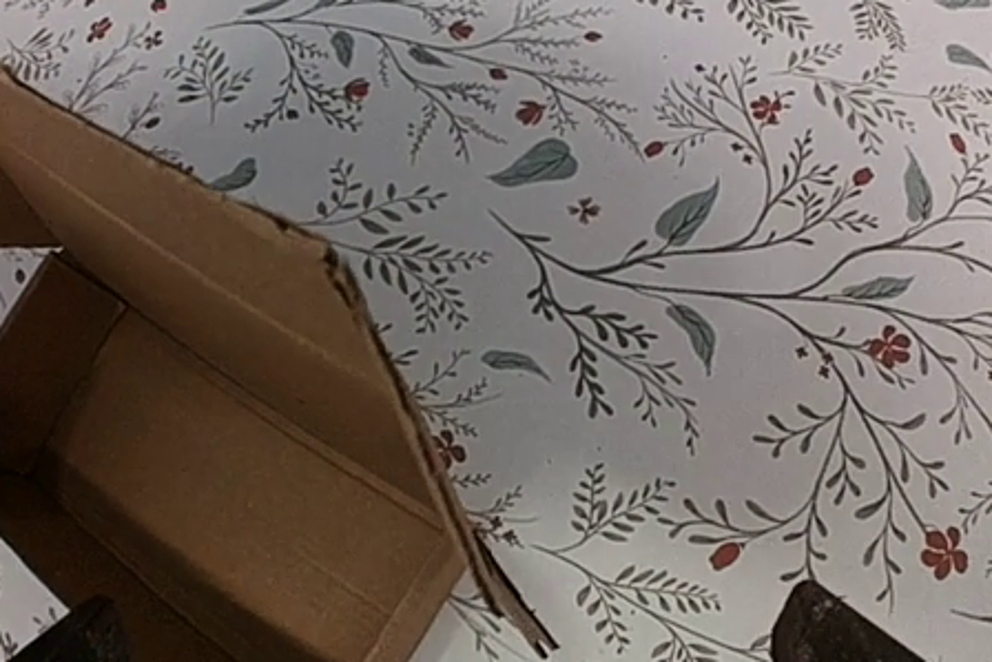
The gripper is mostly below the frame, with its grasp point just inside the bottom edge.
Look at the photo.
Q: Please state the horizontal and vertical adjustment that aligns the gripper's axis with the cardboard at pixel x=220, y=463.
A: 83 mm to the left and 96 mm down
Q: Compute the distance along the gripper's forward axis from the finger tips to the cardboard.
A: 148 mm
